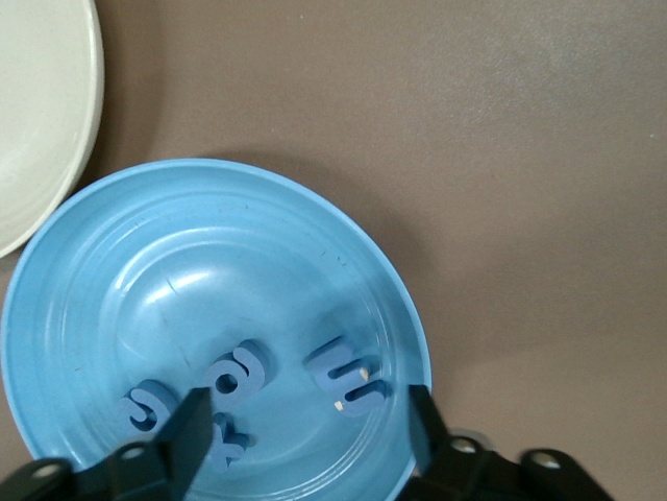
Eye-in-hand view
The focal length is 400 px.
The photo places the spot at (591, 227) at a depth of 0.18m.
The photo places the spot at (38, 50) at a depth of 0.18m.
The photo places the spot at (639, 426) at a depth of 0.19m.
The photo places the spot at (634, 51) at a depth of 0.16m.
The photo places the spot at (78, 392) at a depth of 0.21m.
